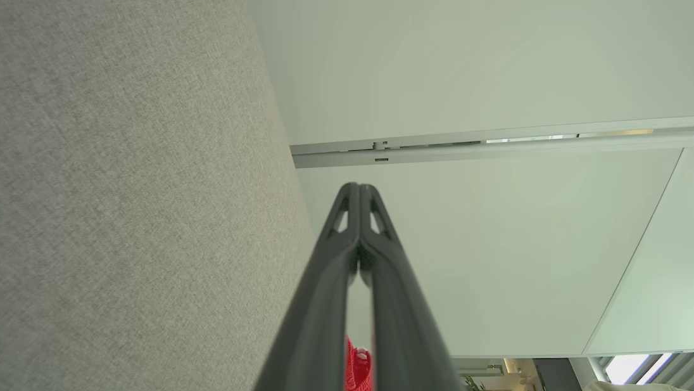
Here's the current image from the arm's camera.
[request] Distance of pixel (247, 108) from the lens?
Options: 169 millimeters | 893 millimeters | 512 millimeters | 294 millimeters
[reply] 294 millimeters
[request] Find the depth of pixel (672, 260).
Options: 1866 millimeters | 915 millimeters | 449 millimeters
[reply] 915 millimeters
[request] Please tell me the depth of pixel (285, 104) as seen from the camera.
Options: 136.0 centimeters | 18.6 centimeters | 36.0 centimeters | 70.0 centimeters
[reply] 70.0 centimeters
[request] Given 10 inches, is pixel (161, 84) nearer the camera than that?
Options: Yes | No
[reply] Yes
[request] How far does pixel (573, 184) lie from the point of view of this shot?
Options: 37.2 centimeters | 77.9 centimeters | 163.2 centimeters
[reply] 77.9 centimeters
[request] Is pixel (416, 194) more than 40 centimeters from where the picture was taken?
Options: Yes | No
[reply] Yes
